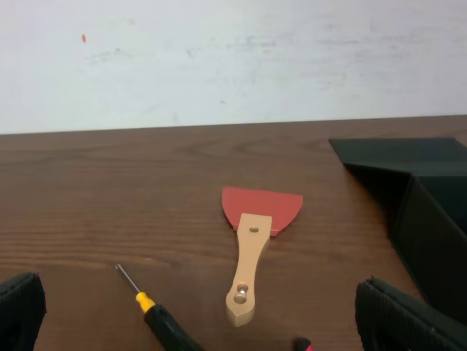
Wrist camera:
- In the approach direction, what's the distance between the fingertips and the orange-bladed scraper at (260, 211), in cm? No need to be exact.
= 24
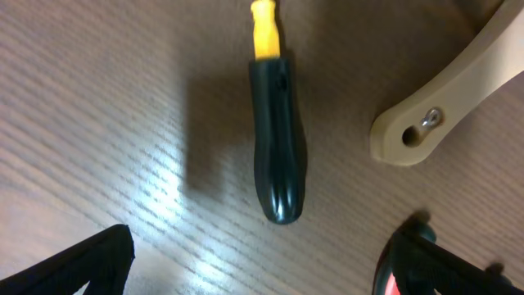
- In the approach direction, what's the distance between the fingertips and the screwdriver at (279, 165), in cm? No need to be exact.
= 3
